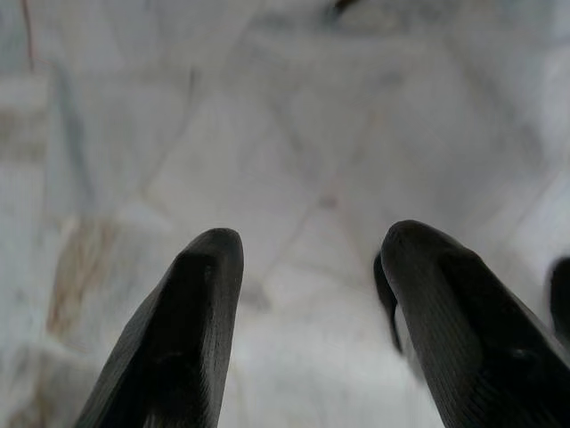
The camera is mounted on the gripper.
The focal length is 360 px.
Prompt: From the camera, how far is the point at (12, 28)? A rough figure will do. Write numbers in words.
Response: Eighty-eight centimetres.

Prompt: I want to know how far the point at (272, 56) is from the point at (73, 91). A rough figure will do. Write numbers in words.
Response: Forty-eight centimetres.

Prompt: The point at (540, 182) vs the point at (272, 56), which is nearer the lens?
Response: The point at (540, 182).

Prompt: Depth check: is the point at (354, 284) in front of the point at (97, 57) from the camera's point of view?
Response: Yes.

Prompt: How far apart, point to point, are the point at (354, 284) and the point at (540, 182)? A rough figure will do. Write numbers in words.
Response: Thirty-seven centimetres.

Prompt: How far away does the point at (400, 300) sit from the point where this was shot? A rough figure will do. Write numbers in words.
Response: Nine centimetres.

